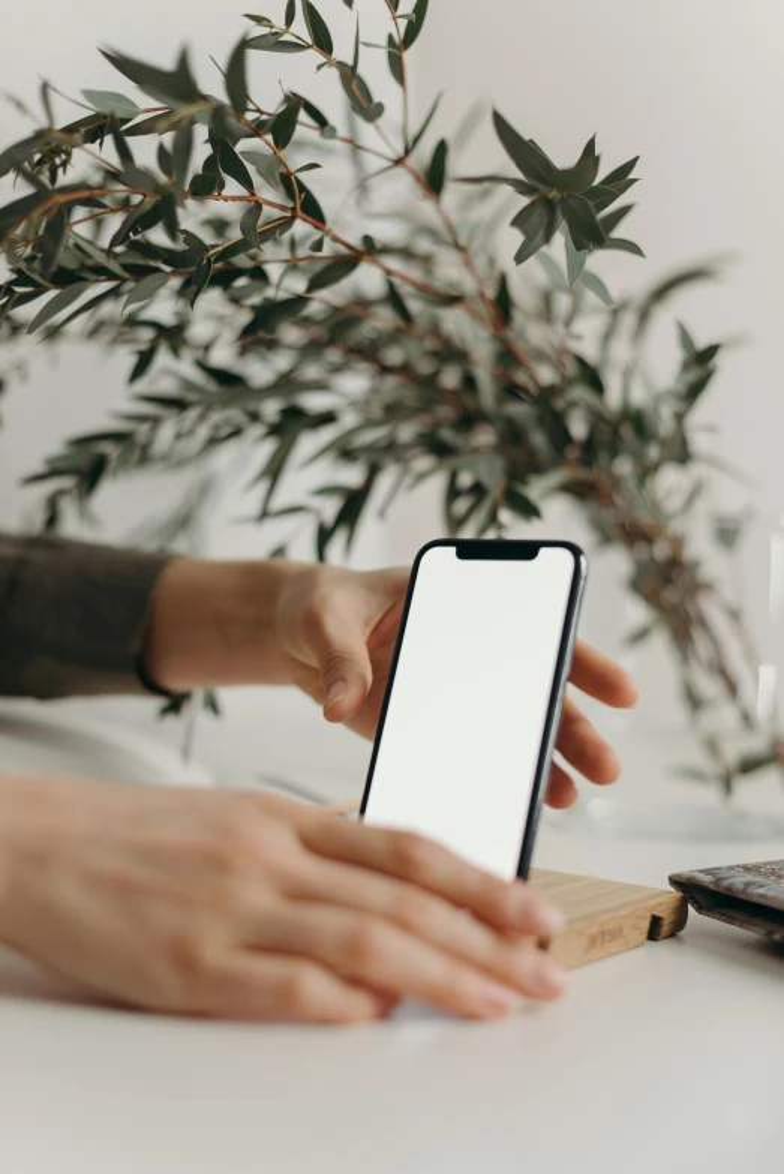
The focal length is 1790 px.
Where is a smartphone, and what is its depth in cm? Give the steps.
Pixel: (475, 696)
Edge pixels: (448, 846), (508, 540)
Apparent span = √((508 − 448)² + (846 − 540)²) = 312 px
Physical span ≈ 12.3 cm
Depth = focal length × physical span / apparent span = 1790 × 12.3 / 312 = 70.6 cm
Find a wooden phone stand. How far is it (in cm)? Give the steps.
Pixel: (598, 910)
Edge pixels: (326, 808), (679, 931)
Apparent span = √((679 − 326)² + (931 − 808)²) = 374 px
Physical span ≈ 14.2 cm
Depth = focal length × physical span / apparent span = 1790 × 14.2 / 374 = 68.0 cm
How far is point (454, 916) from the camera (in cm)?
57.4
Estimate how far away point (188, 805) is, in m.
0.610
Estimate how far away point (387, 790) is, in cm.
71.4
